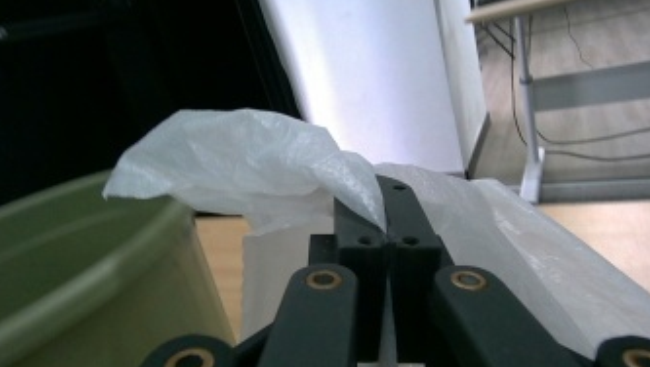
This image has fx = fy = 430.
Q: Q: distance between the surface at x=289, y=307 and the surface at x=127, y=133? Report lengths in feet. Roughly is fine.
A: It comes to 5 ft.
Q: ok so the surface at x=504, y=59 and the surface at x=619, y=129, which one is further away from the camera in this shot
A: My answer is the surface at x=504, y=59.
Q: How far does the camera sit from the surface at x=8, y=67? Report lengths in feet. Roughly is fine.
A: Looks like 4 ft.
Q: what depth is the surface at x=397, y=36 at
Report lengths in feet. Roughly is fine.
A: Roughly 6 ft.
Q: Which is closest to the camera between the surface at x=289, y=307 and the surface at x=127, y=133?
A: The surface at x=289, y=307 is the nearer one.
